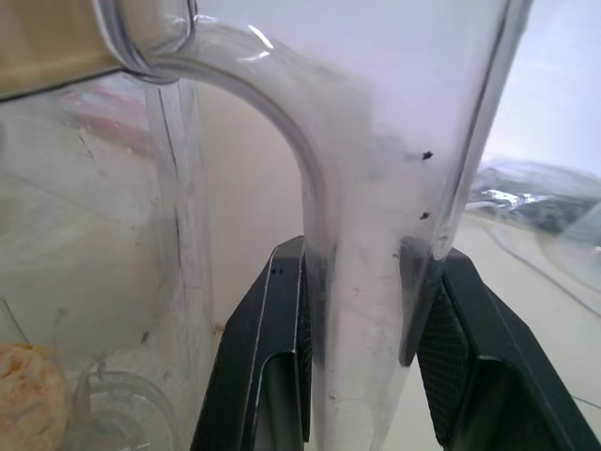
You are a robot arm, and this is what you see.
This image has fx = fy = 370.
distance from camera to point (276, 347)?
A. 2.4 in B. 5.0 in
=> A.
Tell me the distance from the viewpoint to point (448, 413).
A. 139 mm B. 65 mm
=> B.
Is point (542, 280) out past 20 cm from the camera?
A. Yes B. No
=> A.
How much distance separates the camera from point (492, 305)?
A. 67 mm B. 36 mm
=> A.
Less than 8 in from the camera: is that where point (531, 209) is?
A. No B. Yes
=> A.
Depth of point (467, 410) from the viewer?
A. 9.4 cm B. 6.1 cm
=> B.
